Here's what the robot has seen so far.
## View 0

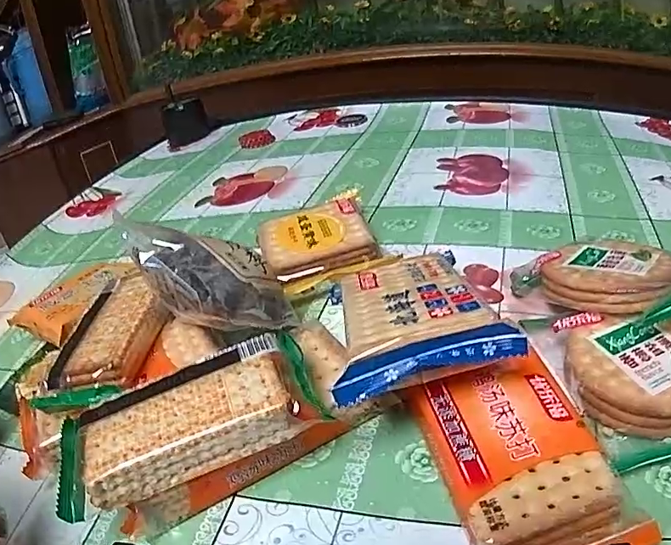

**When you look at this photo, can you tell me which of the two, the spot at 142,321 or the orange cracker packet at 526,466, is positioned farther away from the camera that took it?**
the spot at 142,321

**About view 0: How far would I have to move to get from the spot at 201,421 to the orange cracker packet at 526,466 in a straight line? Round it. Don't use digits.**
eleven centimetres

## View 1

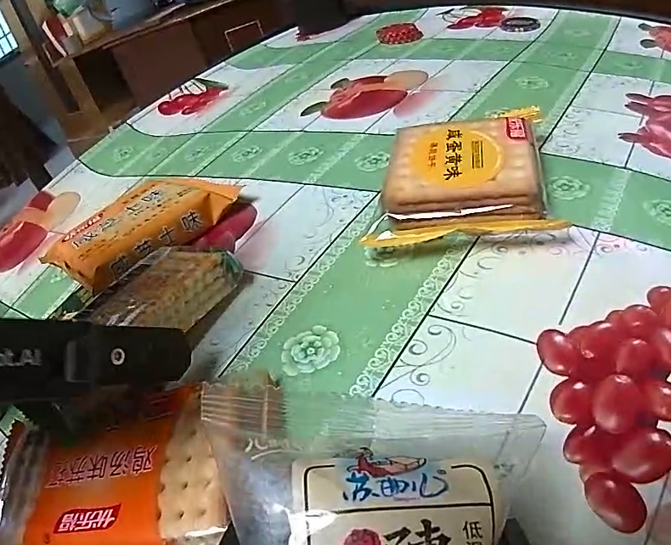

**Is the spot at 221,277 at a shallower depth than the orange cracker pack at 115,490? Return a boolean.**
false

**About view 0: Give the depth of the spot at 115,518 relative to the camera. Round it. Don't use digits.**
nineteen centimetres

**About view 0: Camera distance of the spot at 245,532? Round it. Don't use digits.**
seventeen centimetres

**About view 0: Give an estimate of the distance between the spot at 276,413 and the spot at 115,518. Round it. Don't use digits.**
nine centimetres

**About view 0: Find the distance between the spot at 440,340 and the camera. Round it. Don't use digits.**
eighteen centimetres

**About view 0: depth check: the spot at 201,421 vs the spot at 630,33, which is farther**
the spot at 630,33

